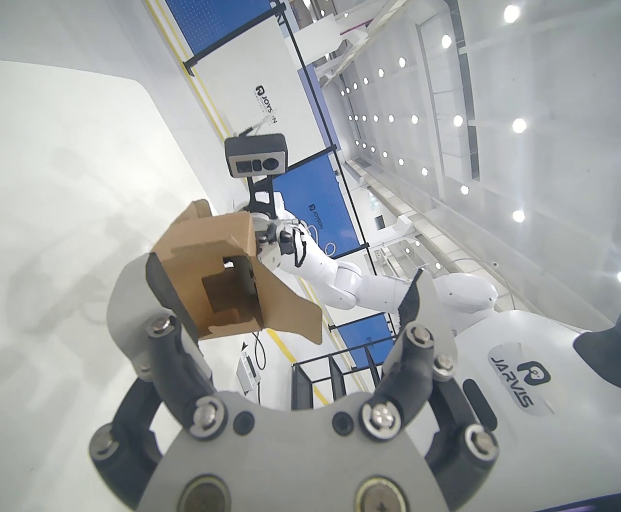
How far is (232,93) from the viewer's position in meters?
2.463

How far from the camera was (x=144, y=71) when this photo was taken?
161.4 cm

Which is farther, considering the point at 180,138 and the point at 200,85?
the point at 200,85

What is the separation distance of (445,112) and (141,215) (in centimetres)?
542.8

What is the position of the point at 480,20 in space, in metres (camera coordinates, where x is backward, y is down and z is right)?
(-2.816, -3.348, 2.563)

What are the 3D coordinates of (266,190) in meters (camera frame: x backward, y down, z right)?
(-0.326, -0.098, -0.043)

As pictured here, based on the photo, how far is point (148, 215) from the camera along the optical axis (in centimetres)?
39.7

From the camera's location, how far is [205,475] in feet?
0.150

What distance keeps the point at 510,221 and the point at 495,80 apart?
2.205 m

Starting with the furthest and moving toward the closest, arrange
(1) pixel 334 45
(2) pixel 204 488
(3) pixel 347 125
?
(3) pixel 347 125, (1) pixel 334 45, (2) pixel 204 488

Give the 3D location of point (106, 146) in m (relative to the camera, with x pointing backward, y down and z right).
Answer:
(-0.352, -0.182, -0.305)

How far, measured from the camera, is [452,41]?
3.341m

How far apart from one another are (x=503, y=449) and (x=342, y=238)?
9.993 feet

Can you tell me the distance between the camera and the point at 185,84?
7.332 feet

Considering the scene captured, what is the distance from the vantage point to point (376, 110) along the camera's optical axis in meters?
5.770

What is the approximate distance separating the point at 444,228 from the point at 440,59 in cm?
319.8

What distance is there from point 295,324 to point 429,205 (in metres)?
6.285

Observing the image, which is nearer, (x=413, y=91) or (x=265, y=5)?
(x=265, y=5)

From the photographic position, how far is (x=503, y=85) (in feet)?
9.728

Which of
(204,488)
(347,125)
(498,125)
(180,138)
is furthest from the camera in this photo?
(347,125)

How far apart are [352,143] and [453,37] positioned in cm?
344.5

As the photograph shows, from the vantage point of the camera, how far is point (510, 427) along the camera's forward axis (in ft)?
0.822
